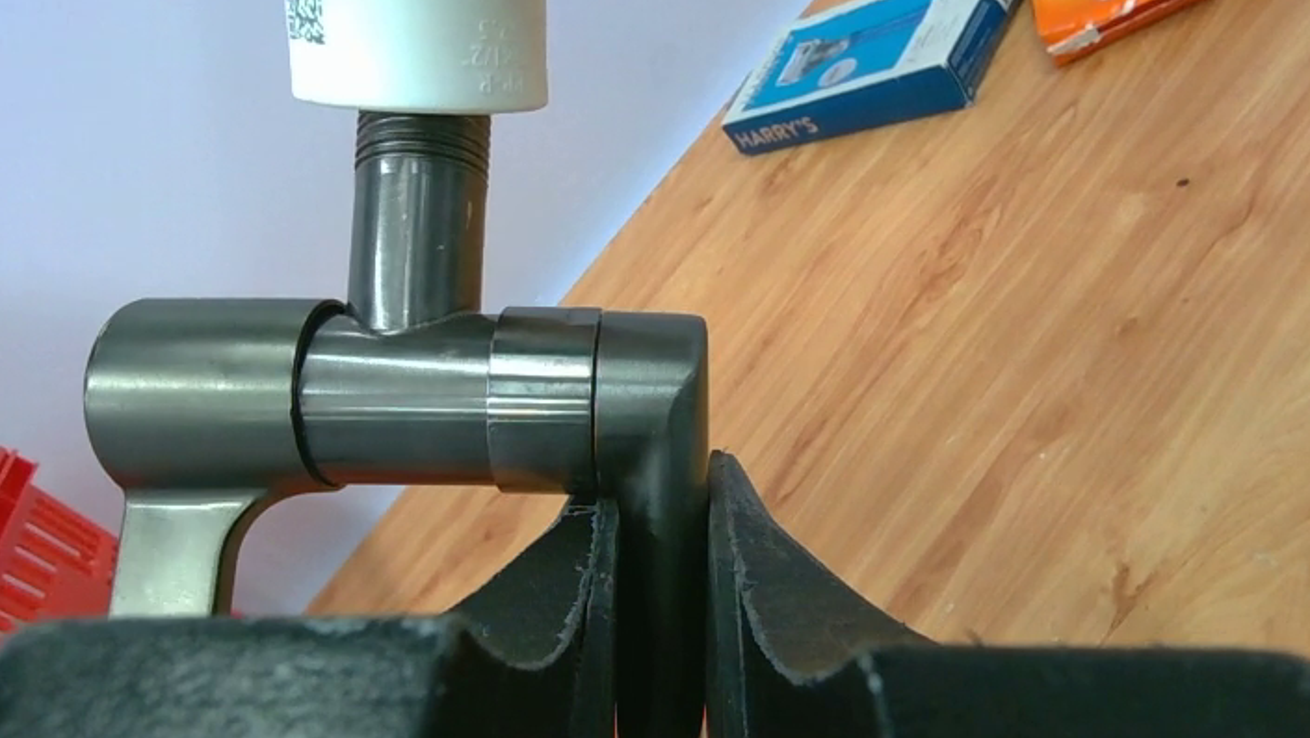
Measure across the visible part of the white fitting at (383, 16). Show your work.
Physical size ≈ 3.4 cm
Endpoints: (287, 16), (545, 16)
Size in the image = 545 - 287 = 258 px
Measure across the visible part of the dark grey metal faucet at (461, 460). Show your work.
Physical size ≈ 8.3 cm
Endpoints: (95, 452), (707, 466)
Size in the image = √((707 - 95)² + (466 - 452)²) = 612 px
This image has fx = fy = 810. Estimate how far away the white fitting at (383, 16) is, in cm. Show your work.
Depth = focal length × physical size / size in the image = 810 × 3.4 / 258 = 10.7 cm
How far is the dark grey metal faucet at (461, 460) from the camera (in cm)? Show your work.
Depth = focal length × physical size / size in the image = 810 × 8.3 / 612 = 11.0 cm
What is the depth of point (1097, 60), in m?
0.421
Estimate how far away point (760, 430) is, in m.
0.421
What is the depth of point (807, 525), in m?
0.363
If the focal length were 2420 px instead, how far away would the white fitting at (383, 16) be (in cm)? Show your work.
Depth = focal length × physical size / size in the image = 2420 × 3.4 / 258 = 31.9 cm
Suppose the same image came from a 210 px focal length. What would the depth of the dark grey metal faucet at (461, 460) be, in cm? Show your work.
Depth = focal length × physical size / size in the image = 210 × 8.3 / 612 = 2.8 cm
